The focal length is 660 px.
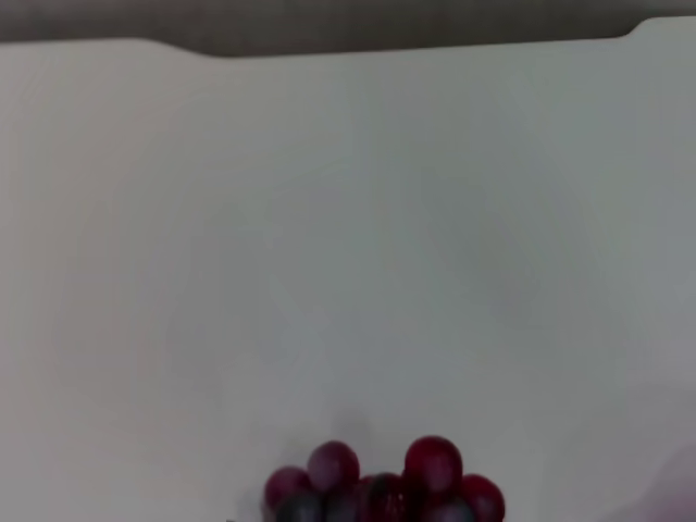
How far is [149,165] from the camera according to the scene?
33.2cm

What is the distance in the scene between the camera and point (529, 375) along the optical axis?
0.291 m

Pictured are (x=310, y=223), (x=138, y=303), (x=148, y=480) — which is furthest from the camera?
(x=310, y=223)

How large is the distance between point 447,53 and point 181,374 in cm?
28.5

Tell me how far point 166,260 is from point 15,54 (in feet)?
0.546

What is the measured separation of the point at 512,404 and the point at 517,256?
0.085 metres

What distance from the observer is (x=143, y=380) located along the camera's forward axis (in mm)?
261

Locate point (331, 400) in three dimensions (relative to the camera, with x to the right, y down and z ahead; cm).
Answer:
(-0.4, 5.6, 26.8)

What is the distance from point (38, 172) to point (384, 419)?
0.656 feet

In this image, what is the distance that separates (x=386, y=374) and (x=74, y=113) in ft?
0.695

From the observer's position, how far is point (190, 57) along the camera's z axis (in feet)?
1.269

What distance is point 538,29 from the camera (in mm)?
508

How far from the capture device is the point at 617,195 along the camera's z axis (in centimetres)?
38.1

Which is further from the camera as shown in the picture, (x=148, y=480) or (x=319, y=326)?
(x=319, y=326)

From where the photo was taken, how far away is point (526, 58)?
45.5 cm

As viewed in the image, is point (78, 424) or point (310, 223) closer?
point (78, 424)

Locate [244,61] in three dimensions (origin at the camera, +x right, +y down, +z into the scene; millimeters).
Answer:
(-57, -120, 393)

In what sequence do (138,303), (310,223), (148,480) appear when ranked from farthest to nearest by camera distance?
1. (310,223)
2. (138,303)
3. (148,480)

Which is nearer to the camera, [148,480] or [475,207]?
[148,480]

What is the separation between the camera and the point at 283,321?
0.944 ft

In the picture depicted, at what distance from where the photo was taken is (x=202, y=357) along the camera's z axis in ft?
0.890

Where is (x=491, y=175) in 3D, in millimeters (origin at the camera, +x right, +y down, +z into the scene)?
(84, -49, 370)

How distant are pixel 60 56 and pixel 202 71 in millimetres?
78
